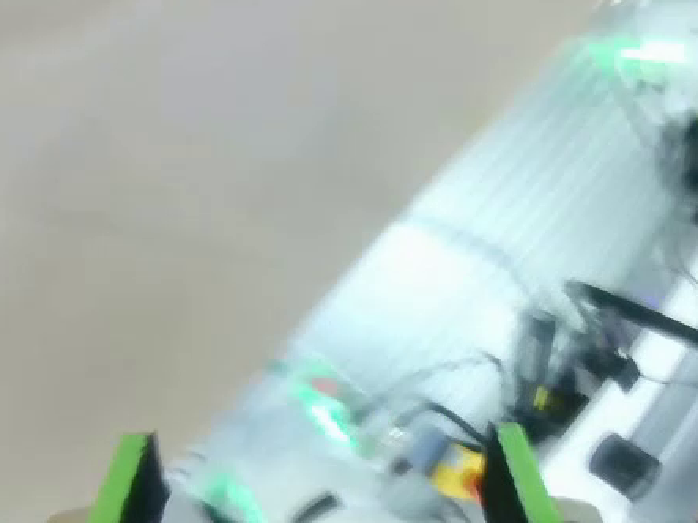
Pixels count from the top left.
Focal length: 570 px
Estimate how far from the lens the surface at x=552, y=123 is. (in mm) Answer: roughly 751 mm
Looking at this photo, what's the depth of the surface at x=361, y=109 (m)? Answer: roughly 0.485 m
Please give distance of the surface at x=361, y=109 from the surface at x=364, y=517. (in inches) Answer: roughly 14.5 in
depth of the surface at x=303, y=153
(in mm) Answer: roughly 474 mm
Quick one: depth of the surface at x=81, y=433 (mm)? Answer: roughly 447 mm
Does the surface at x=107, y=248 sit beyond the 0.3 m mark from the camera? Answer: yes
